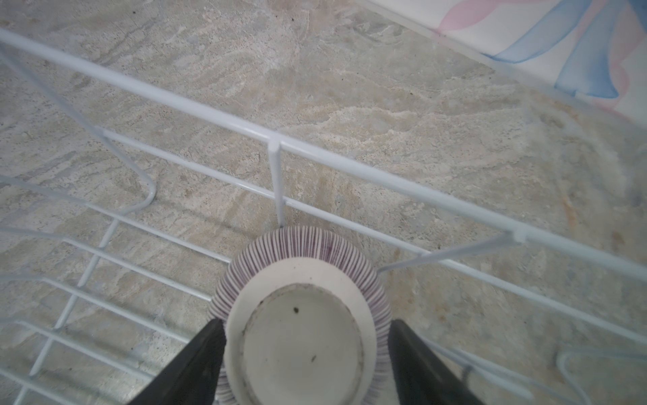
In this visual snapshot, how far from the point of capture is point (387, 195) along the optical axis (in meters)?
0.194

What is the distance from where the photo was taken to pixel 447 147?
0.206 m

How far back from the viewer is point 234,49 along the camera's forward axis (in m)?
0.221

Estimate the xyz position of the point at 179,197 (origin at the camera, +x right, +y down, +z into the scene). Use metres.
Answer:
(-0.104, -0.004, 0.187)

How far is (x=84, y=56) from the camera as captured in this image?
0.700 ft

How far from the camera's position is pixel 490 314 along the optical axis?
17.6 centimetres

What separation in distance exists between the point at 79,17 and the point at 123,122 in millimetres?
125

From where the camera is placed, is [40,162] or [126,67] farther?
[126,67]

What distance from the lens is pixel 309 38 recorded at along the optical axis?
0.745ft

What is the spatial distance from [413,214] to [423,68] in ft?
0.459

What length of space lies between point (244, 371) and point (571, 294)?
0.836 feet

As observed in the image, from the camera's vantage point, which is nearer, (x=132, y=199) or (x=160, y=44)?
(x=132, y=199)

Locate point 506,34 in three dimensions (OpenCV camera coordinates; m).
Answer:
(0.205, -0.160, 0.231)

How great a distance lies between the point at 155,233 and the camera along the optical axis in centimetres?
17.6

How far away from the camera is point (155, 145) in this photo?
196mm

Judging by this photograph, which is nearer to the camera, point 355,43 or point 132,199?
point 132,199

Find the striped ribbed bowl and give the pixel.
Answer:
(297, 252)

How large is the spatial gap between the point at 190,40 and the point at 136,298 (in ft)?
0.728
